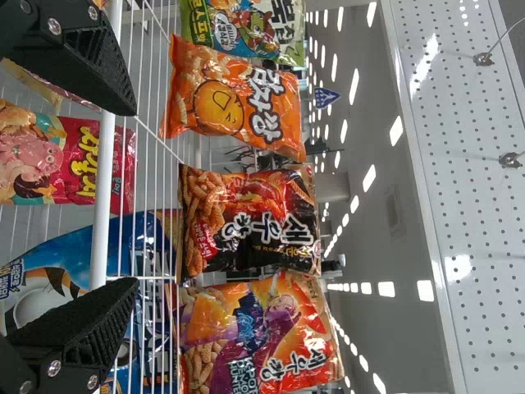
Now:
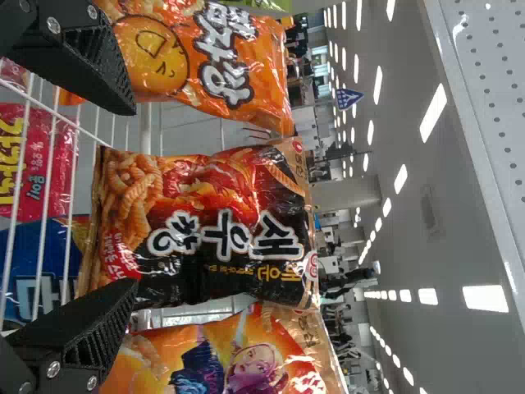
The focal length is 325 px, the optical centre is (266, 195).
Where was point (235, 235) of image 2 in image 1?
[272, 228]
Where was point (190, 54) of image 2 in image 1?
[245, 107]
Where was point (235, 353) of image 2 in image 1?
[269, 299]
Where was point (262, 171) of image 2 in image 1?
[289, 187]
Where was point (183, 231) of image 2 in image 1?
[240, 224]
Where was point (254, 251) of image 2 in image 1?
[283, 238]
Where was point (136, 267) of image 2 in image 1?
[215, 245]
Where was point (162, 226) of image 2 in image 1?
[231, 221]
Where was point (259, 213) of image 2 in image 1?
[286, 214]
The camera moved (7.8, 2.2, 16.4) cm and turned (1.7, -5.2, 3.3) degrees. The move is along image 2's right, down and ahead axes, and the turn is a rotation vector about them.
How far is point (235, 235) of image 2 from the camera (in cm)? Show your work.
Same point in image 1: (272, 228)
Lens distortion: small
Corrected for the turn = (272, 228) rotated by (-1.7, 5.2, -3.3) degrees = (304, 237)
Parallax in x = 304 − 235 = 69 px
Pixels from centre = 304 − 266 = 38 px
Depth = (focal length × move right − pixels from centre × move ahead) / parallax = (325 × 7.8 − 38 × 16.4) / 69 = (2535 − 623.2) / 69 = 1911.8 / 69 = 27.7 cm
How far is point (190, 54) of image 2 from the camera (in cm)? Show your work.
Same point in image 1: (245, 107)
Lens distortion: small
Corrected for the turn = (245, 107) rotated by (-1.7, 5.2, -3.3) degrees = (270, 118)
Parallax in x = 270 − 190 = 80 px
Pixels from centre = 270 − 266 = 4 px
Depth = (focal length × move right − pixels from centre × move ahead) / parallax = (325 × 7.8 − 4 × 16.4) / 80 = (2535 − 65.6) / 80 = 2469.4 / 80 = 30.9 cm
